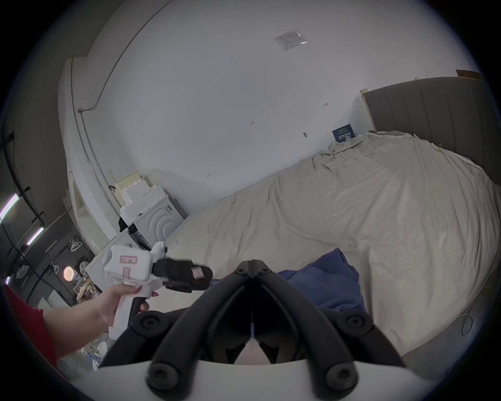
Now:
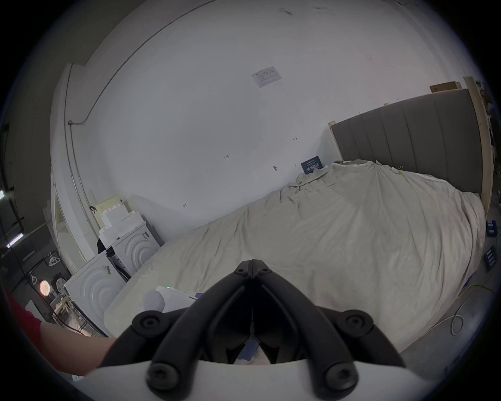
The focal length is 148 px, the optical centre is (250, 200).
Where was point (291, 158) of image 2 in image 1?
[321, 125]
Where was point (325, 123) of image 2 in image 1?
[357, 90]
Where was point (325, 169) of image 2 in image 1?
[359, 138]
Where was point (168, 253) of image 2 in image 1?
[193, 226]
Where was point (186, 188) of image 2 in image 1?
[209, 157]
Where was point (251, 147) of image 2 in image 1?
[279, 112]
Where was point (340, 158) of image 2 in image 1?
[373, 128]
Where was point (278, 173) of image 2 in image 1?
[309, 140]
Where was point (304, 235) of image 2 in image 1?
[349, 205]
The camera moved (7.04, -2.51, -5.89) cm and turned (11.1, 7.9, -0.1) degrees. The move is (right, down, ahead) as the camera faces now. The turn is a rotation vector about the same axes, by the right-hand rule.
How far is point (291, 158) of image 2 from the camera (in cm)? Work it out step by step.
In image 1: (321, 125)
Lens distortion: too large to triangulate
Depth by eye ≈ 121.8 cm
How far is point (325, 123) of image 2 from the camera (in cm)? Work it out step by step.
In image 1: (357, 90)
Lens distortion: too large to triangulate
Depth by eye ≈ 108.5 cm
